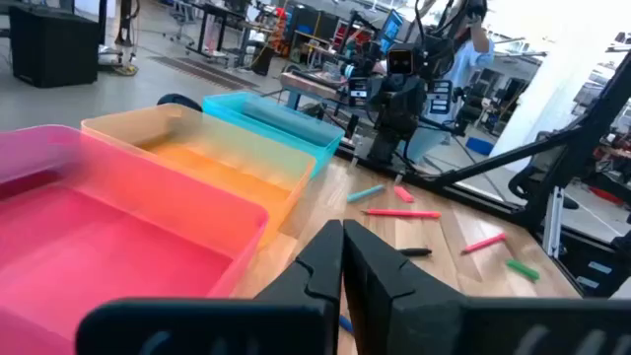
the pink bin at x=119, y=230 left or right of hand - Left
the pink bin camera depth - 321 mm
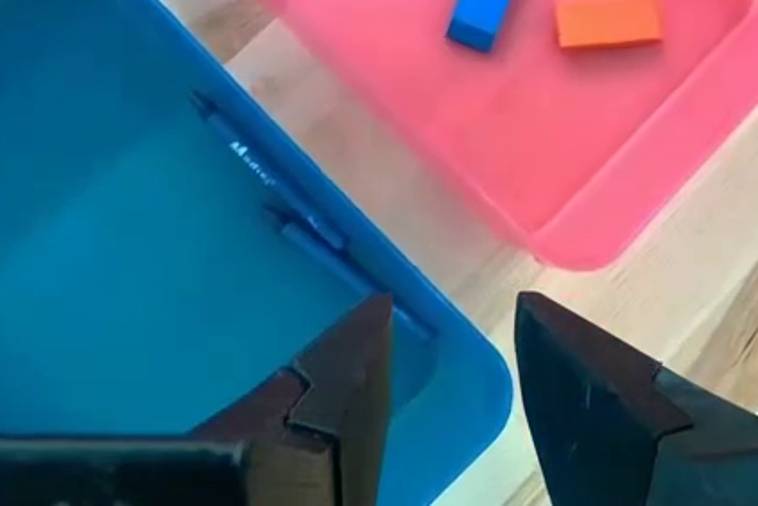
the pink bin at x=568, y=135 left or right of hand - Right
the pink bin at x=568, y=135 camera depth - 251 mm
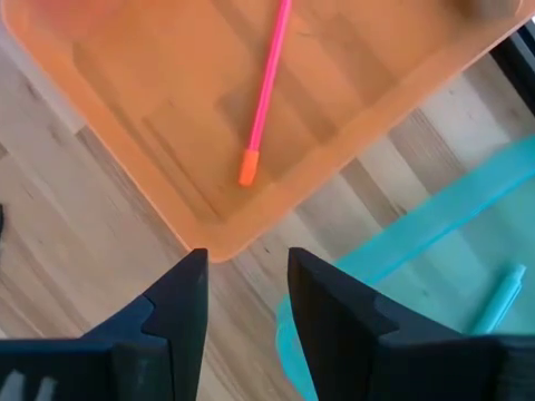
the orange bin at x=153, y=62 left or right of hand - Left
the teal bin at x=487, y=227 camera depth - 272 mm
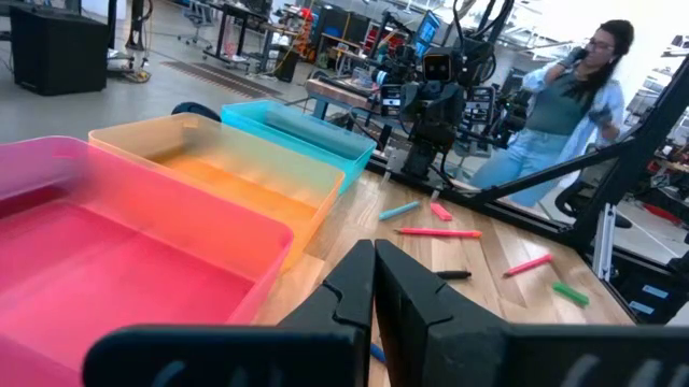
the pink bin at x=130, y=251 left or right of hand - Left
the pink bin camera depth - 321 mm
